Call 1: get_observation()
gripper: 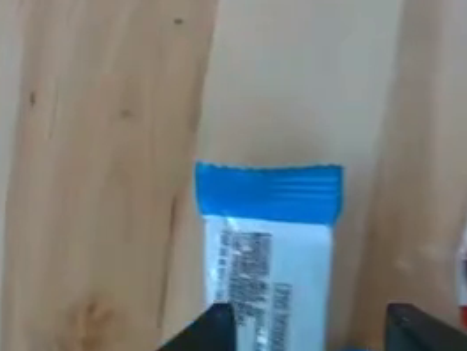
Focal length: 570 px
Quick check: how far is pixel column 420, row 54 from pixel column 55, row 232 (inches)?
3.8
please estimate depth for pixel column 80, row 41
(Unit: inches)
5.5
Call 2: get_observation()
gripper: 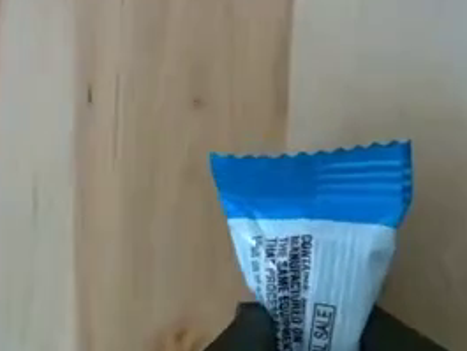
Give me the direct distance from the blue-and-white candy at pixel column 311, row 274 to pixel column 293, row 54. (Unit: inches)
1.8
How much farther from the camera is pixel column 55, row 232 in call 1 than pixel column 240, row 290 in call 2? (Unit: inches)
0.9
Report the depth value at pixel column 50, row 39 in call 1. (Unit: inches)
5.5
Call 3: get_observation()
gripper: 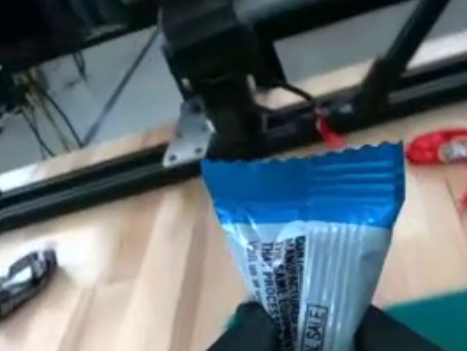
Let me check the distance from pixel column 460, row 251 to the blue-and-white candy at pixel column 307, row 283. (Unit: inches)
13.0
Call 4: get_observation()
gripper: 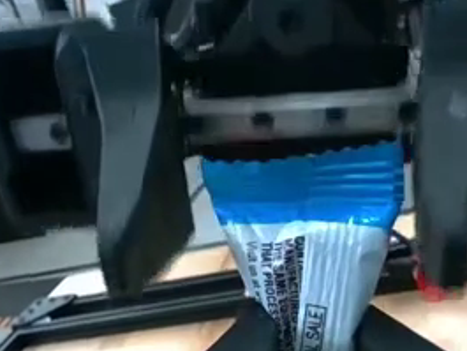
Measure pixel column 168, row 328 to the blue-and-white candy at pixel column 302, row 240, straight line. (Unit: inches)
21.3
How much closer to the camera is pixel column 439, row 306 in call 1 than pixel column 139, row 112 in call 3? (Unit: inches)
133.1
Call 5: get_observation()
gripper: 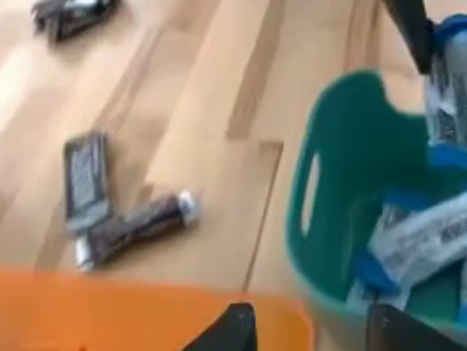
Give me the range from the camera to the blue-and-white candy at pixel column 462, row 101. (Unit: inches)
7.3
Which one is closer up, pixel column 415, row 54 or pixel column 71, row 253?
pixel column 415, row 54
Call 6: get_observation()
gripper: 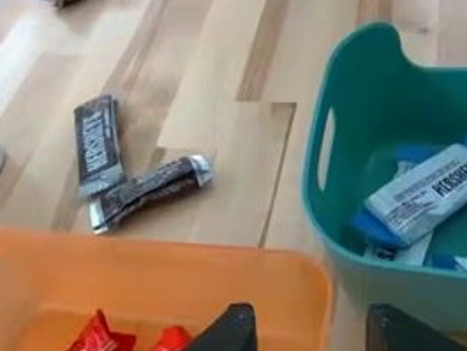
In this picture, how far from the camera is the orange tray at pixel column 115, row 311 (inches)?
11.0
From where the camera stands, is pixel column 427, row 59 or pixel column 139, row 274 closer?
pixel column 139, row 274
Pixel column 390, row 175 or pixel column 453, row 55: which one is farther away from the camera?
pixel column 453, row 55
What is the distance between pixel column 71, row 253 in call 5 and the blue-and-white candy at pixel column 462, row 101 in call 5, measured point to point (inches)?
9.8
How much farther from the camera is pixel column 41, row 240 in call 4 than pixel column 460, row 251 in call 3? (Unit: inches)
150.5
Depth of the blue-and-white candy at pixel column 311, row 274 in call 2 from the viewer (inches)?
3.5
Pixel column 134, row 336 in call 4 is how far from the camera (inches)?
23.8
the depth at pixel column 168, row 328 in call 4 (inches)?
23.5
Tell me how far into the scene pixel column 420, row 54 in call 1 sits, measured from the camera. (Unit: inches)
5.4
